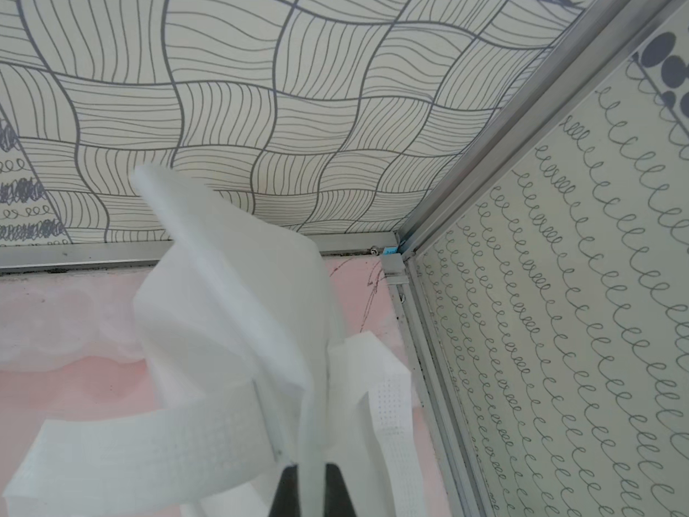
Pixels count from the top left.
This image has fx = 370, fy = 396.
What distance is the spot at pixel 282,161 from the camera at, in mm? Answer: Approximately 330 mm.
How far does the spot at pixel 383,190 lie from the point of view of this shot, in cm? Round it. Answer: Roughly 42 cm.
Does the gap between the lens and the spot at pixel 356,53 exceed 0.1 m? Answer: yes
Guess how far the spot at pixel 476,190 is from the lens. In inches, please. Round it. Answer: Around 16 in.
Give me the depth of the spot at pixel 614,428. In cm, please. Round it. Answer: I'd estimate 31 cm.
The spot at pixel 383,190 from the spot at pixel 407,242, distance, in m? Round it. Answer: ~0.10 m
